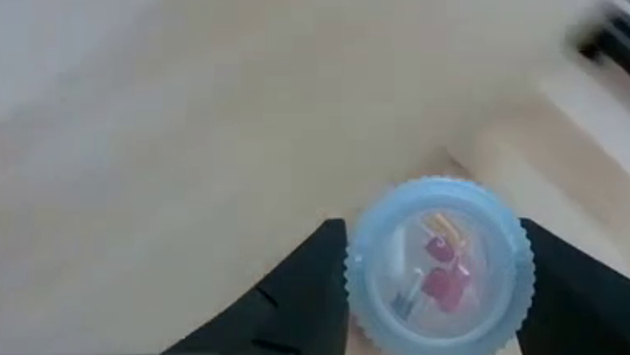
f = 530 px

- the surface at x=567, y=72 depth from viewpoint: 13.1 inches
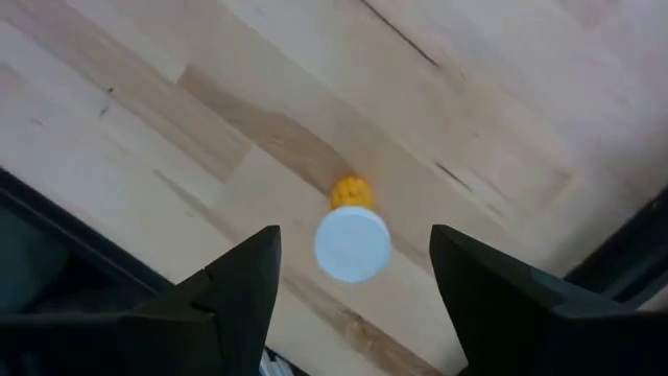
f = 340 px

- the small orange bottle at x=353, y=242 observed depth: 4.8 inches
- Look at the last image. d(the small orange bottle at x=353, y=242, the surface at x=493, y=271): 2.2 inches
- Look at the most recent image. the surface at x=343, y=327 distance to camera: 8.0 inches
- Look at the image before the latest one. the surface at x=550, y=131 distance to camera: 12.8 inches
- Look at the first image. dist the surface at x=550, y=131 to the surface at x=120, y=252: 10.2 inches
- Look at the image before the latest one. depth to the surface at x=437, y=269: 3.3 inches
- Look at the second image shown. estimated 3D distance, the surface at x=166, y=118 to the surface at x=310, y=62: 3.2 inches
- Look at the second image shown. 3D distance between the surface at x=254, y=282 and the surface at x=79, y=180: 6.6 inches
